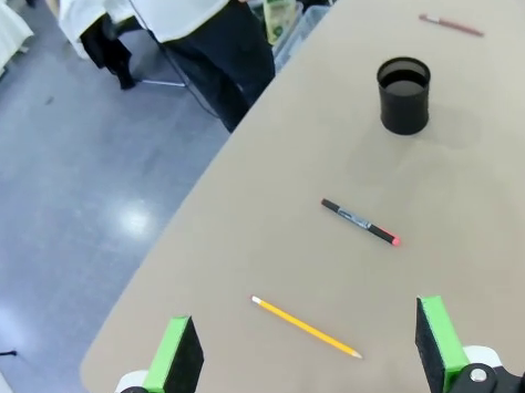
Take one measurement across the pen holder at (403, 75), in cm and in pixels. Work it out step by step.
Real span ≈ 7.3 cm
Edges: (380, 95), (428, 95)
Apparent span = 428 − 380 = 48 px
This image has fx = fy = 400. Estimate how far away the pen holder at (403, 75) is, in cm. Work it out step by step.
Depth = focal length × real span / apparent span = 400 × 7.3 / 48 = 60.8 cm
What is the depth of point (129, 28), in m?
2.02
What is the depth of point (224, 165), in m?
0.69
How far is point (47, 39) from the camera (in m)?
3.06
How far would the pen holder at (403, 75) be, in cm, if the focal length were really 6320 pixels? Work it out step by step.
Depth = focal length × real span / apparent span = 6320 × 7.3 / 48 = 961.2 cm
